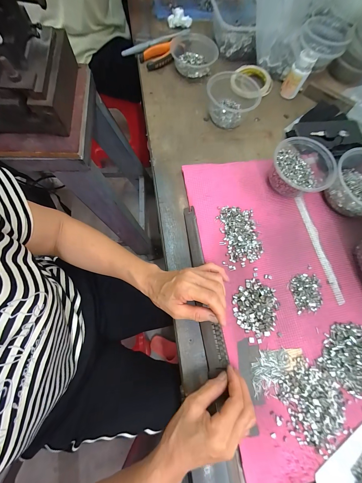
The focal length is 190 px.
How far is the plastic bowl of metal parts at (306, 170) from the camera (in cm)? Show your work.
Endpoints: (268, 171), (336, 171)
Actual size ≈ 13.3 cm
Size in pixels = 336 − 268 = 68 px
Depth = focal length × actual size ÷ size in pixels = 190 × 13.3 ÷ 68 = 37.2 cm
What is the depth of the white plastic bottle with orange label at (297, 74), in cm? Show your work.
Endpoints: (312, 50), (283, 98)
Actual size ≈ 13.4 cm
Size in pixels = √((312 − 283)² + (98 − 50)²) = 56 px
Depth = focal length × actual size ÷ size in pixels = 190 × 13.4 ÷ 56 = 45.5 cm
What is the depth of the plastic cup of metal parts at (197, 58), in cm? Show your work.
Endpoints: (170, 52), (218, 52)
Actual size ≈ 12.2 cm
Size in pixels = 218 − 170 = 48 px
Depth = focal length × actual size ÷ size in pixels = 190 × 12.2 ÷ 48 = 48.3 cm
